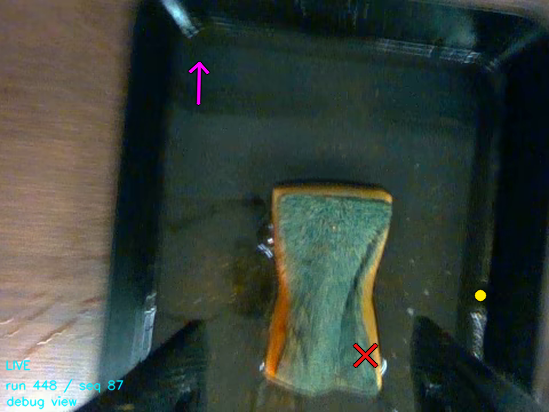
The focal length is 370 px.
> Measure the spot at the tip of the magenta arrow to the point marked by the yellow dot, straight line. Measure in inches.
7.6 in
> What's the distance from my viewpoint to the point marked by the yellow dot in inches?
7.5 in
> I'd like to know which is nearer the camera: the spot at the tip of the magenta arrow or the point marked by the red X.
The point marked by the red X
